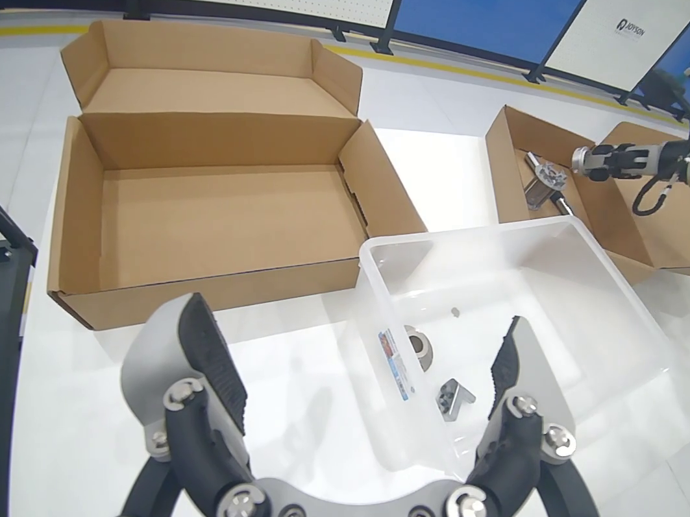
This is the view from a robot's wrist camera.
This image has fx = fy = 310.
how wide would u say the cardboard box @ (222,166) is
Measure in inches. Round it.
13 in
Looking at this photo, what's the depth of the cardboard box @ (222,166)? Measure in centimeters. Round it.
39 cm
